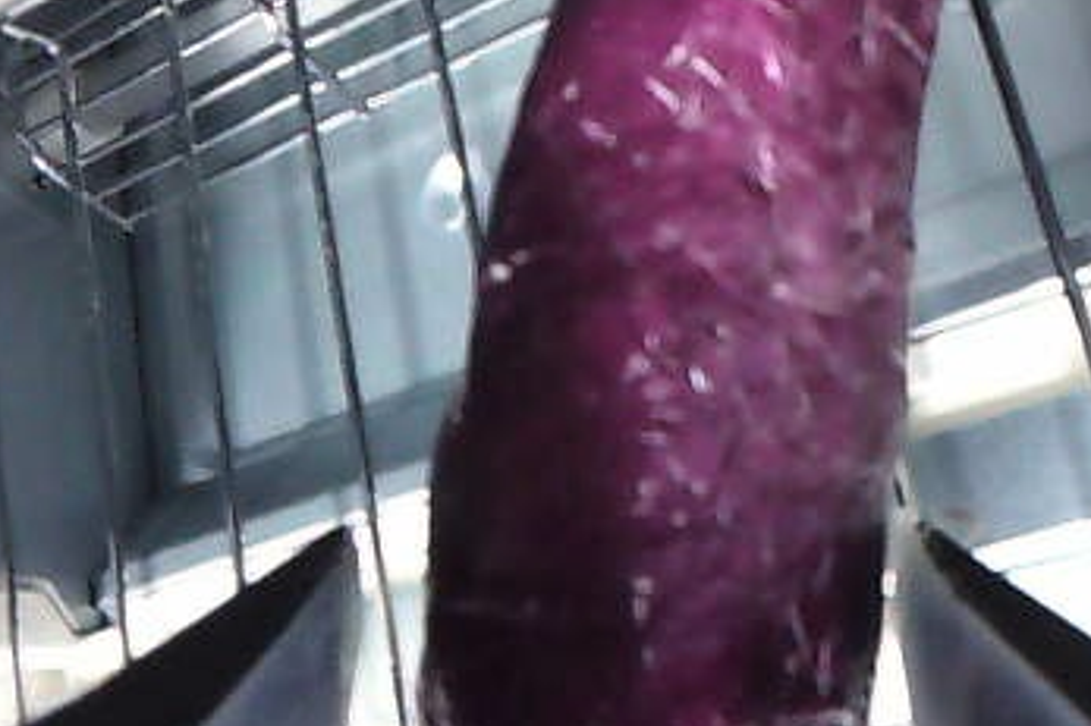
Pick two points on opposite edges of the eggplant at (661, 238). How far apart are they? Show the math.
Actual size ≈ 3.4 cm
Opposite edges: (492, 215), (910, 272)
Size in pixels = √((910 - 492)² + (272 - 215)²) = 422 px
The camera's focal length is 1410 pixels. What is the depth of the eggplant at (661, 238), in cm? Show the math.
Depth = focal length × actual size / size in pixels = 1410 × 3.4 / 422 = 11.4 cm
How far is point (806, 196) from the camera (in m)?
0.109
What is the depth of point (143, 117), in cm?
28.4
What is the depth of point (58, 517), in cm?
24.3
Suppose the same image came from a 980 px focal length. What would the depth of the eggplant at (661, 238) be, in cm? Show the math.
Depth = focal length × actual size / size in pixels = 980 × 3.4 / 422 = 7.9 cm
